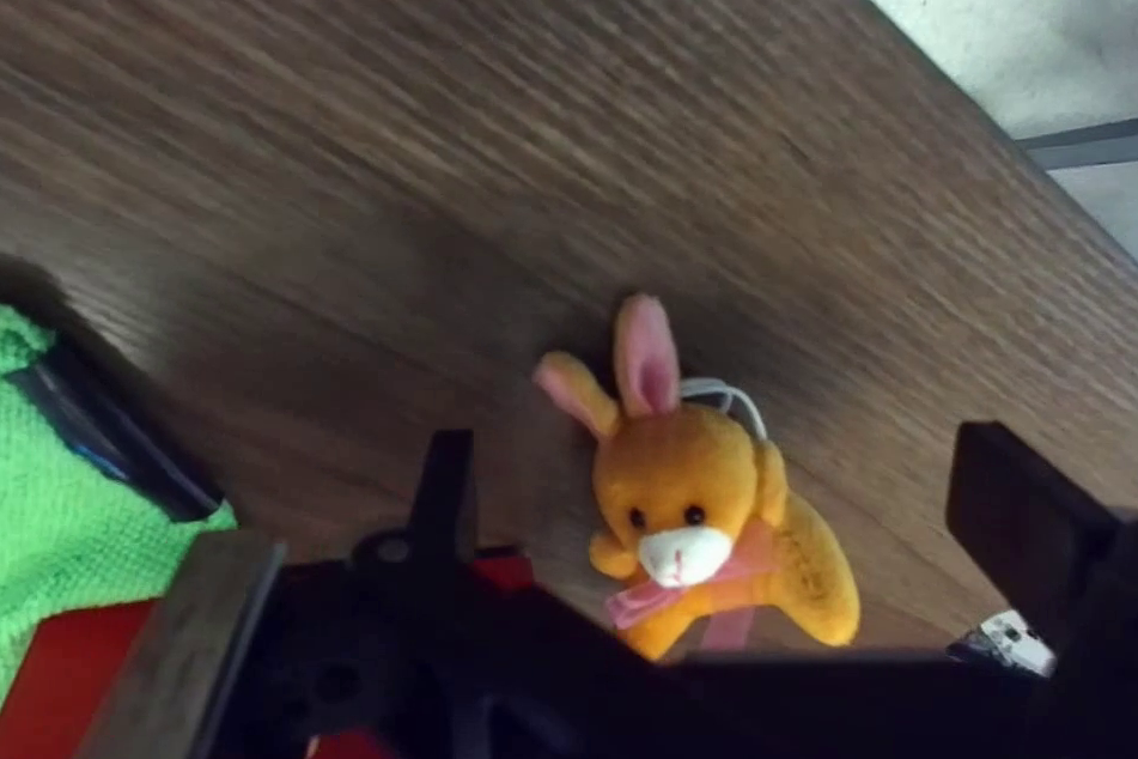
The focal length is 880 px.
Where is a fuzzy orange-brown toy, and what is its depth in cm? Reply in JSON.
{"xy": [689, 479], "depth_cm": 17.8}
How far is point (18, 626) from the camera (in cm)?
20.5
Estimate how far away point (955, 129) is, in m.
0.170
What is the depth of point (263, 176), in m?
0.157
